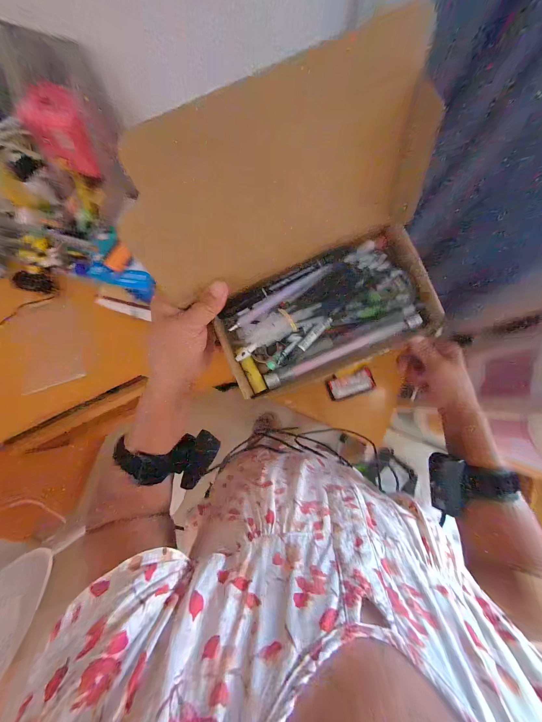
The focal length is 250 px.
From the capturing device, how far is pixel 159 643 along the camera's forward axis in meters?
0.149

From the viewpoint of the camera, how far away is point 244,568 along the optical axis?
19.5 centimetres

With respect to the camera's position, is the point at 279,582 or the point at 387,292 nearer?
the point at 279,582

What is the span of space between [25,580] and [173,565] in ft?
1.244

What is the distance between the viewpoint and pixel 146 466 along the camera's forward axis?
26.3cm

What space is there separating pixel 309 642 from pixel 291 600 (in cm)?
2.4

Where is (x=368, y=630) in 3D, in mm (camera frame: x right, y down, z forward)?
(62, 170, 157)

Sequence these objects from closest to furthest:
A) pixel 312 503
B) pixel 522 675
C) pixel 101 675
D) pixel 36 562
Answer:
pixel 101 675 → pixel 522 675 → pixel 312 503 → pixel 36 562

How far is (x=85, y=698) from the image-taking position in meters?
0.129

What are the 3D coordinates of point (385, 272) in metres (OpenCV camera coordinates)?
(0.106, -0.082, 0.231)

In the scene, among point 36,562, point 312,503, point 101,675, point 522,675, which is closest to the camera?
point 101,675

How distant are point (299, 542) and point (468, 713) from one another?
120mm

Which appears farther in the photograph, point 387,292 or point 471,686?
point 387,292

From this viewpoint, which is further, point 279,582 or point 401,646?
point 279,582

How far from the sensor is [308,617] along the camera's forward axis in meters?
0.163

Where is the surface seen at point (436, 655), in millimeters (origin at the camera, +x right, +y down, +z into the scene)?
(103, 183, 155)

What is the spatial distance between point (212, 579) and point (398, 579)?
145 millimetres

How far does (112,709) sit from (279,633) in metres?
0.091

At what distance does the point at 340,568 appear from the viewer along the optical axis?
0.196m

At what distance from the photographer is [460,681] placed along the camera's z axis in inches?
5.77

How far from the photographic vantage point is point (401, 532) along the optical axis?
0.779ft

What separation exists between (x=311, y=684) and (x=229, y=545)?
0.107m

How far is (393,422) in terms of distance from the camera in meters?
0.932
